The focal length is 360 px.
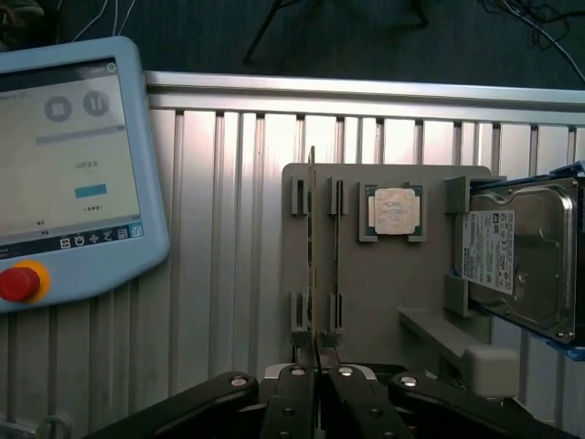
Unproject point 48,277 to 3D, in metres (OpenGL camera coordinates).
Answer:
(-0.213, -0.047, -0.313)

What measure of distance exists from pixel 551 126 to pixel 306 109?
25.3cm

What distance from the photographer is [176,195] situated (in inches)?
14.02

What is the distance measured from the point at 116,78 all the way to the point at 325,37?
1020 mm

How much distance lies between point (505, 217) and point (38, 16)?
57.09 inches

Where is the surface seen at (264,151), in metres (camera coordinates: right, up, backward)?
(-0.027, 0.072, -0.357)

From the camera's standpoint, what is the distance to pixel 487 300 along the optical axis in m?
0.291

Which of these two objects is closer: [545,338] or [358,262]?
[545,338]

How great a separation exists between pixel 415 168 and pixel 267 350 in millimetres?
232

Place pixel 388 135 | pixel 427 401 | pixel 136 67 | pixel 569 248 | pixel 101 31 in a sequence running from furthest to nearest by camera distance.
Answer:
pixel 101 31, pixel 388 135, pixel 136 67, pixel 569 248, pixel 427 401

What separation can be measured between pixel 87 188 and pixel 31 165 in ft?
0.182

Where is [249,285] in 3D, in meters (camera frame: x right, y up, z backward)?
(-0.042, -0.061, -0.356)

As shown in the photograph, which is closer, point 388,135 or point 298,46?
point 388,135

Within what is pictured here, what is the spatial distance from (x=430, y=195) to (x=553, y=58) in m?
1.266

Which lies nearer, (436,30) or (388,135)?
(388,135)

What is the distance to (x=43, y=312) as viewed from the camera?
1.155ft

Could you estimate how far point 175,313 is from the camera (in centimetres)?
35.5

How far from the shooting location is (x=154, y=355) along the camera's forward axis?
35.5 centimetres

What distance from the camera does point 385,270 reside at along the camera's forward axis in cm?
35.3

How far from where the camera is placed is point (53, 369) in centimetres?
35.3

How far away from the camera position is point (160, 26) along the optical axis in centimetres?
117.1

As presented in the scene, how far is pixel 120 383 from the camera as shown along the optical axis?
13.97 inches

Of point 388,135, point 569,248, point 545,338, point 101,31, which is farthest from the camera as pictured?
point 101,31
